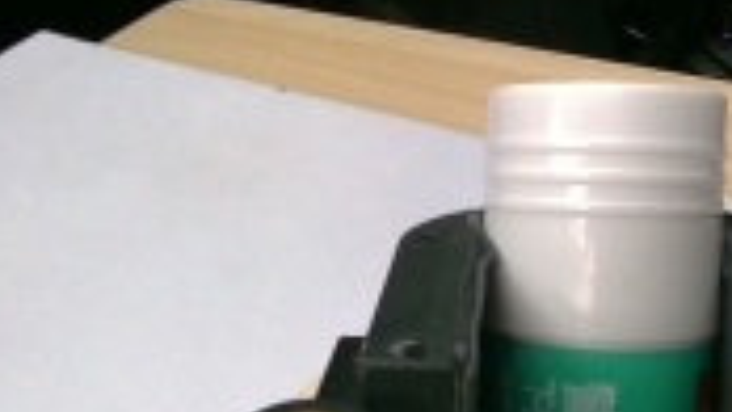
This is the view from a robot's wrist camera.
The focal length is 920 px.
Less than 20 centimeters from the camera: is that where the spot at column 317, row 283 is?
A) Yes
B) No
B) No
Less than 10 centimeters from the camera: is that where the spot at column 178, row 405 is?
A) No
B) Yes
A) No
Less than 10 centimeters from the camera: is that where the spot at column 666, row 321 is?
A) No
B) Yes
B) Yes
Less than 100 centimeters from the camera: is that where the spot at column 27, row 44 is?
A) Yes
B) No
A) Yes
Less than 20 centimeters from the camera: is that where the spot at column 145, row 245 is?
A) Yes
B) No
B) No
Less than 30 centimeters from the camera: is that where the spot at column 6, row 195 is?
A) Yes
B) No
B) No
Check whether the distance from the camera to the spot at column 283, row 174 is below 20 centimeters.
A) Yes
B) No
B) No
